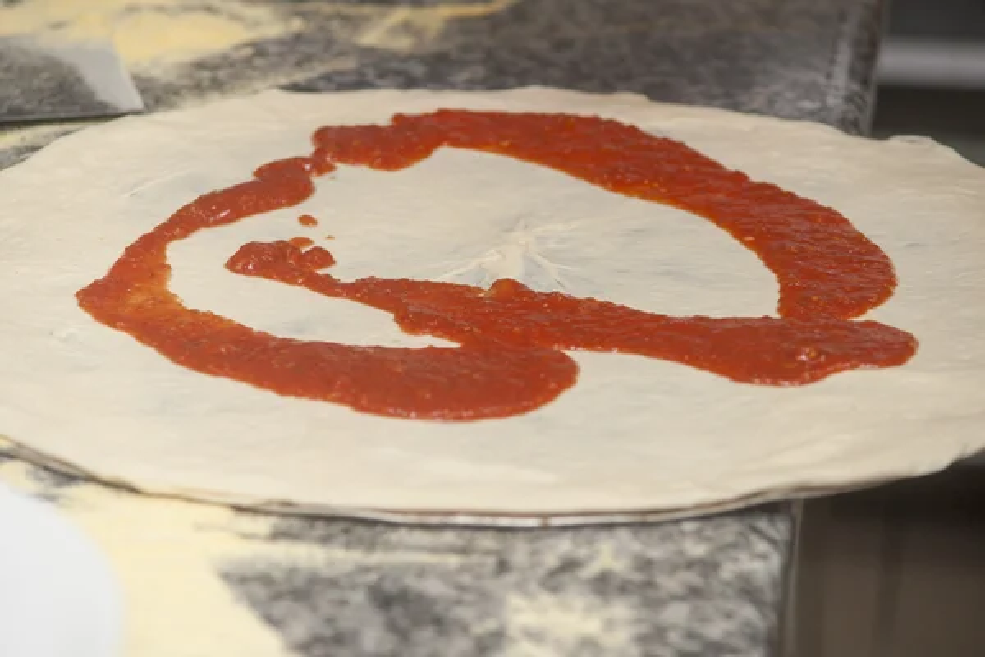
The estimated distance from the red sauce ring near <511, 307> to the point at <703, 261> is 8 centimeters.
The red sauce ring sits 72 centimeters from the camera.
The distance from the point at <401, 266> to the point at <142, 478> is 16 centimeters.
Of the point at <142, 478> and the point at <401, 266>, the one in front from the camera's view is the point at <142, 478>.
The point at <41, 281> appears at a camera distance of 74 centimeters.
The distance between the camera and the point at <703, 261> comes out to 76 centimeters.
